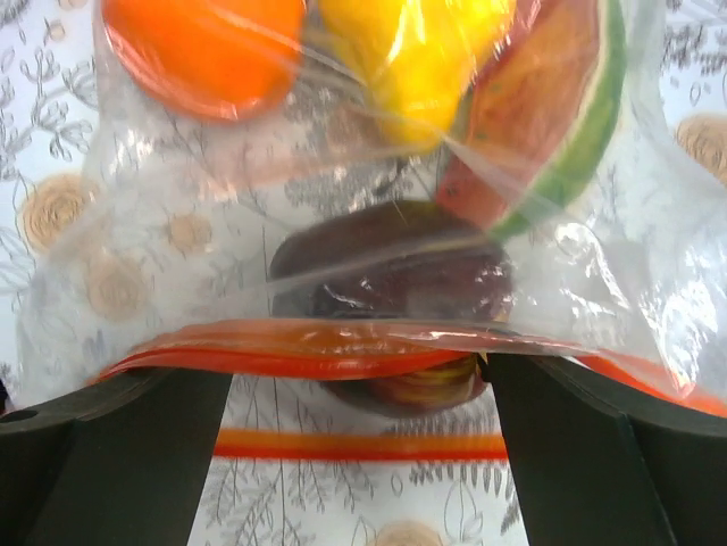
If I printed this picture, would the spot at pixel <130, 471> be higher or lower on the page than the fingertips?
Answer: lower
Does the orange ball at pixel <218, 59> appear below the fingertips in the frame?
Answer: no
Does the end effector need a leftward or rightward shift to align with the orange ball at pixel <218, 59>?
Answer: left
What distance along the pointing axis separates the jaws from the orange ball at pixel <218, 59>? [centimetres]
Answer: 8.5
